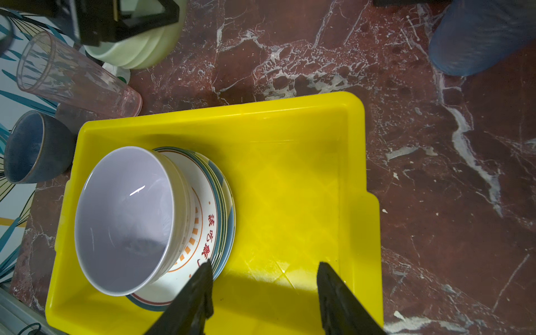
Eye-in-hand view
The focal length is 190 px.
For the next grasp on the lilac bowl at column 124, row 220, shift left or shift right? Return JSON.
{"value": "left"}
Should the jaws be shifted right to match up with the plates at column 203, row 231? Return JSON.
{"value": false}
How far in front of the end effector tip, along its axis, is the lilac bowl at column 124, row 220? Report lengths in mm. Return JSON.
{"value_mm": 140}
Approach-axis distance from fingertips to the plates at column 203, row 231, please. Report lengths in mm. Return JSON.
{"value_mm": 125}
